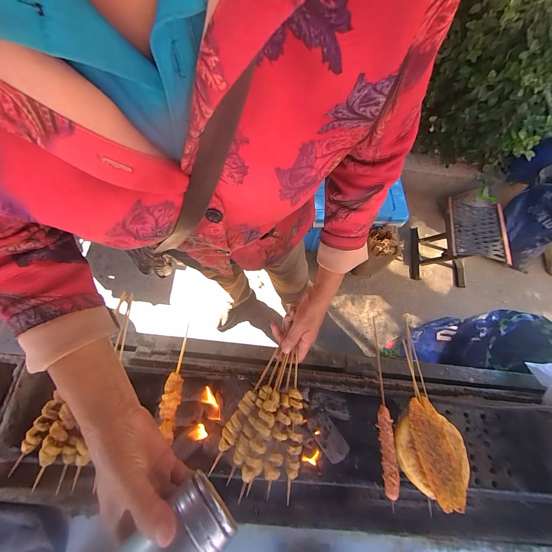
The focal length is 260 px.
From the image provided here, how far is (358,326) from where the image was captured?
124.9 cm

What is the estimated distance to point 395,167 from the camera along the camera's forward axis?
0.346 meters

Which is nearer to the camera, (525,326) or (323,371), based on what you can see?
(323,371)

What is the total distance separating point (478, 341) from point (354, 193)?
78.0 centimetres

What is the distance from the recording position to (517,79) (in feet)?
2.919

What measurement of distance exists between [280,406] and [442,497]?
0.254 m

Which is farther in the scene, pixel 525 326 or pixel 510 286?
pixel 510 286

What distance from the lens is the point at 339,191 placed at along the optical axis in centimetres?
38.0

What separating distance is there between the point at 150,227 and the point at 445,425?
0.512m

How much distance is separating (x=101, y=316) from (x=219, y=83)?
284 mm

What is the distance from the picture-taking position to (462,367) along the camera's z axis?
74.5 cm

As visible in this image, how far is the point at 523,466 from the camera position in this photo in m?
0.465

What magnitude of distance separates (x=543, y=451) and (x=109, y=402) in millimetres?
723

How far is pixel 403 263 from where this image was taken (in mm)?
1402

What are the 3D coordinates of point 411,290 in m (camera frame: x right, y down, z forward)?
(0.696, 0.075, 1.324)

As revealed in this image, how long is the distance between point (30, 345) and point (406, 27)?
39.7cm

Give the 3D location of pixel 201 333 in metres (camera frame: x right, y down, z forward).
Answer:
(-0.330, 0.252, 1.137)

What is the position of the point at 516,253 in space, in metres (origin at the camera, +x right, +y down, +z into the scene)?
(1.141, -0.106, 1.221)

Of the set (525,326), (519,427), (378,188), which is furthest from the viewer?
(525,326)

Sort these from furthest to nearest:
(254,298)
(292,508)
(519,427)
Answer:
(254,298) > (519,427) > (292,508)

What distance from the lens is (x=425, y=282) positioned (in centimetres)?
133.1

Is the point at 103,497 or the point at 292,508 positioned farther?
the point at 292,508

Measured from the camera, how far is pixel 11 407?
0.392 meters
